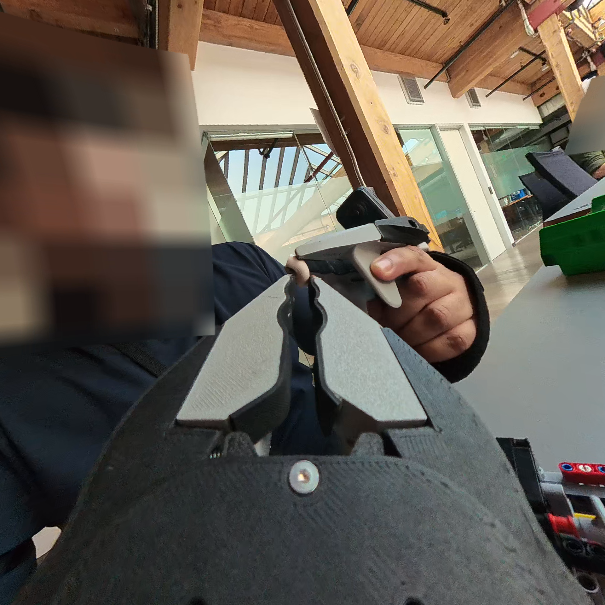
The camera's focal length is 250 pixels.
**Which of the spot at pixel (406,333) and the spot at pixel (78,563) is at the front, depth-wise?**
Closer: the spot at pixel (78,563)

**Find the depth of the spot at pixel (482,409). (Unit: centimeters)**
Roughly 25.8 cm from the viewpoint.

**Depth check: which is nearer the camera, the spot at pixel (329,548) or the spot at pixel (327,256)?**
The spot at pixel (329,548) is closest.

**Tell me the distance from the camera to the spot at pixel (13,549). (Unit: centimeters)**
It's 21.1 cm away.

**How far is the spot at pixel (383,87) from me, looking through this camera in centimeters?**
Approximately 349.3 cm.

